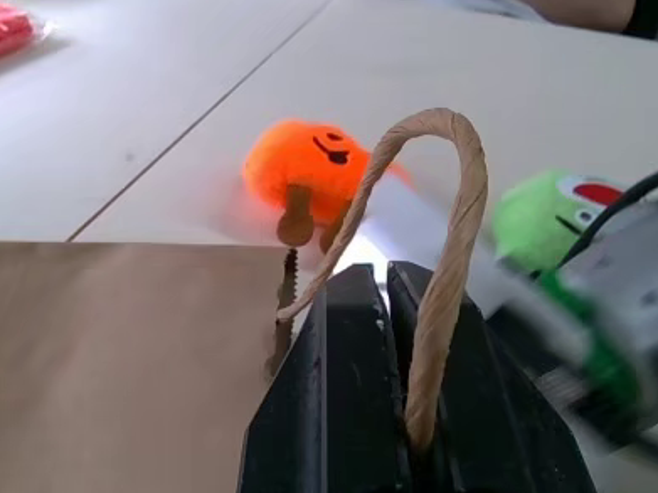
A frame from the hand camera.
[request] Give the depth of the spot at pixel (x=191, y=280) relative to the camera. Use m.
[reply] 0.296 m
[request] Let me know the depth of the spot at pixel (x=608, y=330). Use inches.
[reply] 7.8 in
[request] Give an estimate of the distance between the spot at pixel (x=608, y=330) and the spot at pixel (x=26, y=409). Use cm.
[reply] 19.4 cm
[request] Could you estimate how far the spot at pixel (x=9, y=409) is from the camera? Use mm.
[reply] 230 mm
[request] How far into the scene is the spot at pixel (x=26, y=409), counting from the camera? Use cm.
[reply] 23.1 cm
